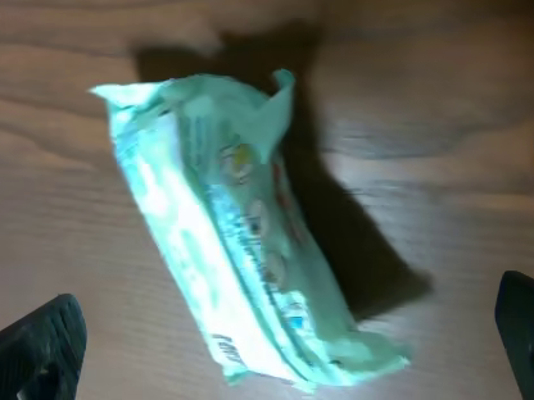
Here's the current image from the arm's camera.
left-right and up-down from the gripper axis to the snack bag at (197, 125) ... left 22 millimetres, up 35 millimetres
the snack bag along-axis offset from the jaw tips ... 35 millimetres
